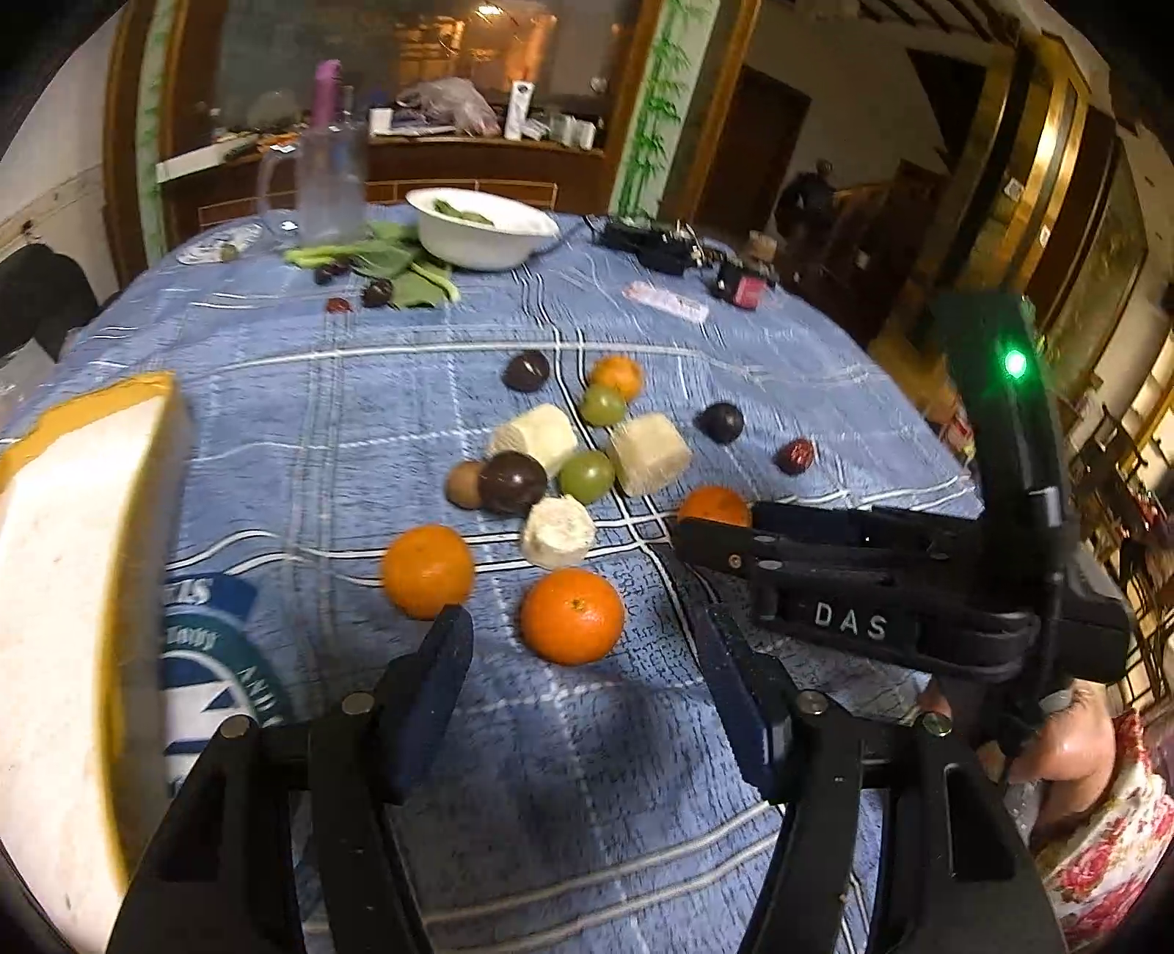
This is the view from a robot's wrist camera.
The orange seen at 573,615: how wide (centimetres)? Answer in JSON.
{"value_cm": 4}
